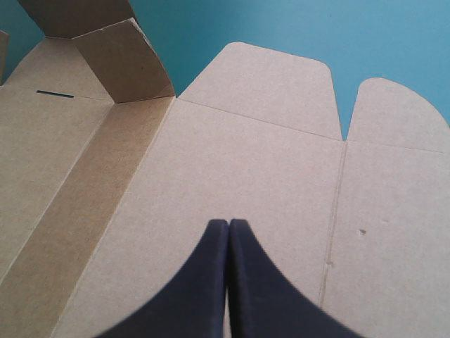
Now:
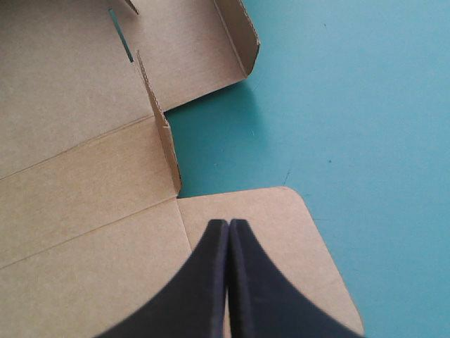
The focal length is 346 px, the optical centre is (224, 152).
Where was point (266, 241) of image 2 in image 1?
hidden
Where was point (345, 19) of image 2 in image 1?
[310, 49]
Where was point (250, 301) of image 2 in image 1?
on the gripper
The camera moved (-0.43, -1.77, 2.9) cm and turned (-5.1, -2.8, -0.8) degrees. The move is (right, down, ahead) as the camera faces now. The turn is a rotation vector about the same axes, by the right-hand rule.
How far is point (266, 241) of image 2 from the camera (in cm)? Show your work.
Same point in image 1: hidden, so can't triangulate
Depth by eye ~ 27.9 cm
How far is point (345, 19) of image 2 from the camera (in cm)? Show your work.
Same point in image 1: (310, 49)
Lens distortion: small
Without the rotation = (310, 49) rotated by (5.1, 2.8, 0.8) degrees = (333, 14)
Shift in x = 333 - 345 = -12 px
Pixels from centre = 333 - 224 = 109 px
Depth = (focal length * move right - pixels from centre * move ahead) / shift = (346 * (-0.43) - 109 * 2.9) / (-12) = (-148.78 - 316.1) / (-12) = -464.88 / (-12) = 38.7 cm
